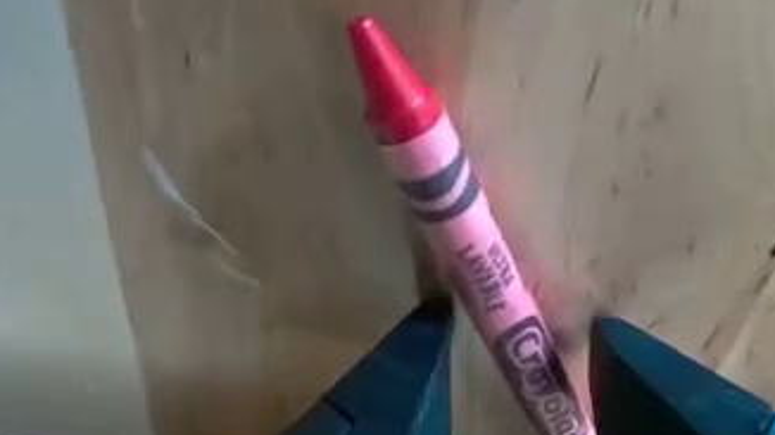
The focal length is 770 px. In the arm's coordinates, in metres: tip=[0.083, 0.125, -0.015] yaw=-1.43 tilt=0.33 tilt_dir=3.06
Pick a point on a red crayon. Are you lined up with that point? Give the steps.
Red crayon: at (462, 236)
Going straight down, the gripper lands at: (538, 344)
Offset right in the image: about -0.010 m
Offset up in the image: about 0.023 m
Image right, in the arm's axes = (cos(yaw), sin(yaw)) = (cos(-1.43), sin(-1.43)) = (0.140, -0.990)
Image up, in the arm's axes = (-sin(yaw), cos(yaw)) = (0.990, 0.140)
Move = offset right * image right + offset up * image up = -0.010 * (0.140, -0.990) + 0.023 * (0.990, 0.140) = (0.021, 0.013) m
Target = tip + move = (0.083, 0.125) + (0.021, 0.013) = (0.104, 0.138) m
Length of the move = sqrt(0.021^2 + 0.013^2) = 0.025 m
Lined up (within 0.02 m)? 0.025 >= 0.02, so no
